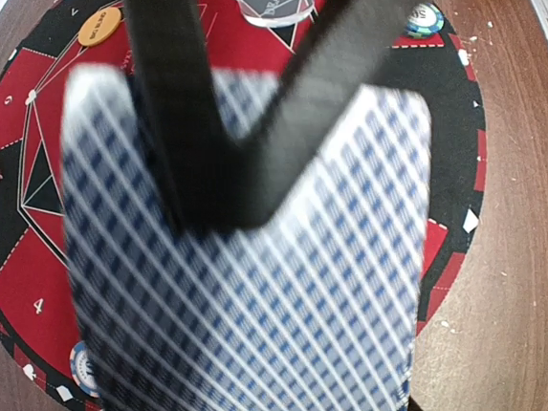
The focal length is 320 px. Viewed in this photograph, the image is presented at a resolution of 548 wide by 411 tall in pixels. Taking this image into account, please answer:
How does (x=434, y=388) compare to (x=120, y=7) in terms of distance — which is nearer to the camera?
(x=434, y=388)

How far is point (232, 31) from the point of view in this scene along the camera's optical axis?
22.4 cm

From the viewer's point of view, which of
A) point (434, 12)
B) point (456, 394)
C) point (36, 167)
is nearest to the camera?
point (456, 394)

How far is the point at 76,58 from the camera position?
0.243 meters

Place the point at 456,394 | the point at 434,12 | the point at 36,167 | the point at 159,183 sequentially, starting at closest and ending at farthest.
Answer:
the point at 159,183 → the point at 456,394 → the point at 434,12 → the point at 36,167

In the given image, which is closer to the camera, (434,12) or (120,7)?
(434,12)

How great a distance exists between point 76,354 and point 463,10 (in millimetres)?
402

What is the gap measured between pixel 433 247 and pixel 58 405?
0.289 meters

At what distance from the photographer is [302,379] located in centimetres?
5.3

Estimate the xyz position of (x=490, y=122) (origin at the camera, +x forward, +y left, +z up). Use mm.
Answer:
(186, -151, 60)

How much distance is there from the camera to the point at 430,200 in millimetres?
177

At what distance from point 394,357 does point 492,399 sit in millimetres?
173

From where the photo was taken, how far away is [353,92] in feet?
0.142

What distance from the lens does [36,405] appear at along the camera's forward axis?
177 millimetres

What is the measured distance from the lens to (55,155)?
0.722 feet

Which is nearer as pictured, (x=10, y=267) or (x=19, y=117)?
(x=10, y=267)

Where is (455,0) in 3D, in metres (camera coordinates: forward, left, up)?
(0.215, -0.158, 0.184)

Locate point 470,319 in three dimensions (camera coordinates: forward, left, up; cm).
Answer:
(16.0, -11.8, -6.8)

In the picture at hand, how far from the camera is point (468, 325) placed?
0.160 metres

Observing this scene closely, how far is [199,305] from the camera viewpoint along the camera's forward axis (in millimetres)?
48

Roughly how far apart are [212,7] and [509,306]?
0.313 m

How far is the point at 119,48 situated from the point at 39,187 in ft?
0.443

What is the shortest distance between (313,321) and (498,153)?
0.203 m
